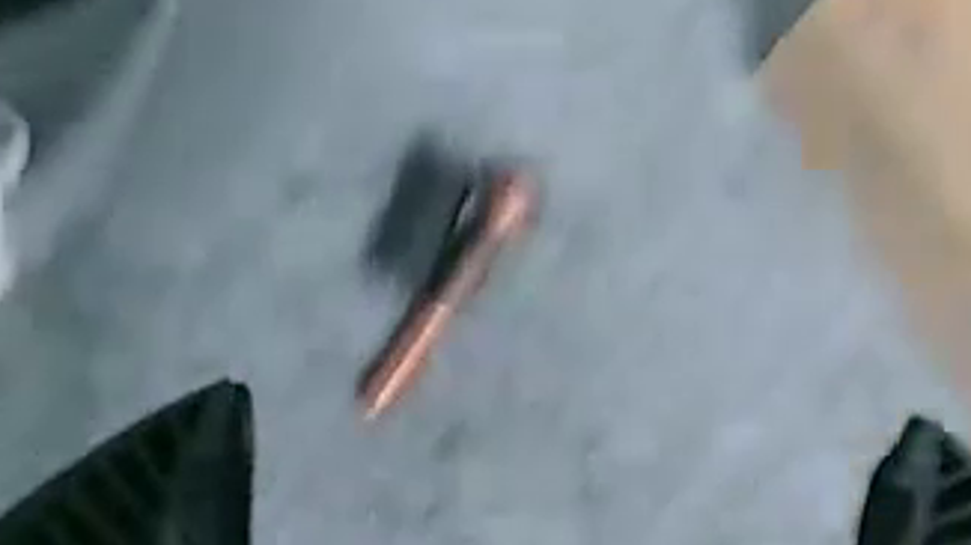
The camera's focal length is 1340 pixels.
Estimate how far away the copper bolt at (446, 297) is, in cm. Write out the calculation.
Actual span ≈ 7.9 cm
Endpoints: (367, 417), (529, 175)
Span in the image = √((529 − 367)² + (417 − 175)²) = 291 px
Depth = focal length × actual span ÷ span in the image = 1340 × 7.9 ÷ 291 = 36.4 cm
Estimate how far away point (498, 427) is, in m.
0.34
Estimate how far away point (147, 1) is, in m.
0.38
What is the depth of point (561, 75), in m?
0.38
